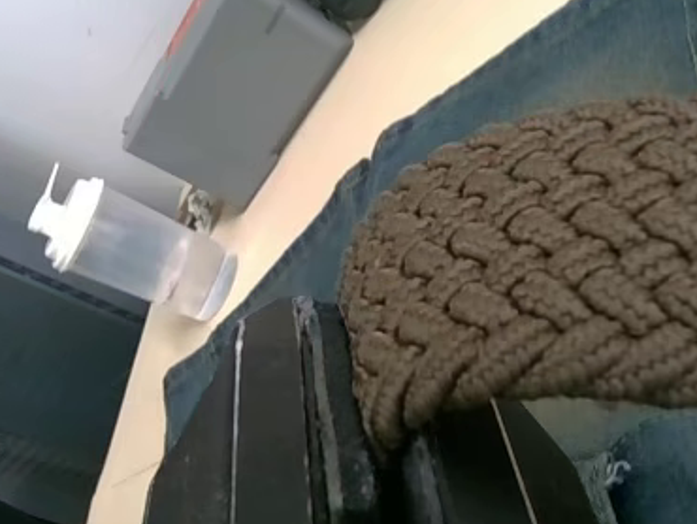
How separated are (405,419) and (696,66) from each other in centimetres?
23.9

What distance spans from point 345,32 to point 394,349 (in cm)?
57.5

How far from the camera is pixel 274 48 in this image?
0.595 meters

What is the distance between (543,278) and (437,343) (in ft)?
0.033

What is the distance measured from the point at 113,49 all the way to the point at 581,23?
58.7cm

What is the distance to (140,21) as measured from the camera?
2.456ft

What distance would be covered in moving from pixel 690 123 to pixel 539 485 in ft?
0.113

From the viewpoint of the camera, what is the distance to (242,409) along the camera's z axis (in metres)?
0.064

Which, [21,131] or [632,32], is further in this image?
[21,131]

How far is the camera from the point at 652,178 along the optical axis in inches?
2.53

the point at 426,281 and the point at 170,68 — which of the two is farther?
the point at 170,68

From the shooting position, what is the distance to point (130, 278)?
0.584 m

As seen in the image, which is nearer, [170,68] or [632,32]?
[632,32]

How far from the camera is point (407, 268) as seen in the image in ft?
0.227

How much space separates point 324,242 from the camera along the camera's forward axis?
1.520ft

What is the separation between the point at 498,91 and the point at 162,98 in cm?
33.4

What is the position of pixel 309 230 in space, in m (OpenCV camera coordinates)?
(-0.026, -0.021, 0.488)

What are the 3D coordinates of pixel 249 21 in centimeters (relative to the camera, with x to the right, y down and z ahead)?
(-7.8, -18.8, 58.3)

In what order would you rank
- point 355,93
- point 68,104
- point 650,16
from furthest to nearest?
point 68,104, point 355,93, point 650,16

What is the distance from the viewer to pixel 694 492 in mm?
163

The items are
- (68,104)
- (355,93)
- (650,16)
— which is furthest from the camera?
(68,104)

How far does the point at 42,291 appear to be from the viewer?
2.828 ft

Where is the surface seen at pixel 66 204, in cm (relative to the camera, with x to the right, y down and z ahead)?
(-21.8, -4.5, 56.1)
